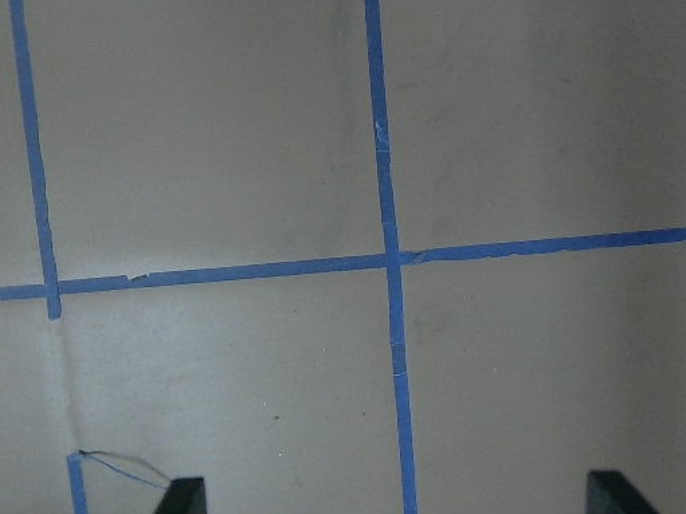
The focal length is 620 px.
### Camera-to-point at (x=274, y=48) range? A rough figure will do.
about 43 centimeters

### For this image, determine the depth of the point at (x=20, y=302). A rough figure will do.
about 45 centimeters

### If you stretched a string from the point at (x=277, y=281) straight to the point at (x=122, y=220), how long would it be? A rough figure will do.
about 12 centimeters

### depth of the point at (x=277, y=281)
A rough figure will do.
about 45 centimeters

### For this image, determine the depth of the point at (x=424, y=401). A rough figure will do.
about 46 centimeters

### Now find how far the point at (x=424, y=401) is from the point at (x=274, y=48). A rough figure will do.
about 27 centimeters

